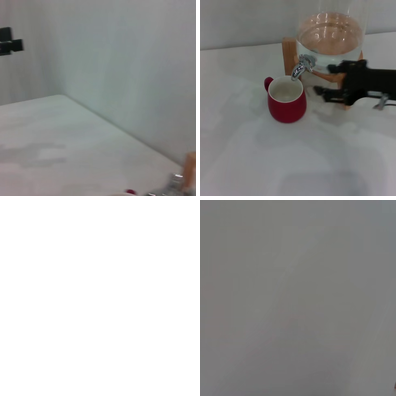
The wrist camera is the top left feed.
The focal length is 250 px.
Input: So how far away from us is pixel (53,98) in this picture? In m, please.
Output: 0.858
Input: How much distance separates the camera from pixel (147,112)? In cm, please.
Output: 57.2
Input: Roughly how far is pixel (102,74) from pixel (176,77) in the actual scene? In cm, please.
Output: 24.0
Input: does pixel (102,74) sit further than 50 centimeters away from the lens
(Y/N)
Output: Y.
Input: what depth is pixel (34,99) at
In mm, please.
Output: 846
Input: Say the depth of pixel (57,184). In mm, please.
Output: 457
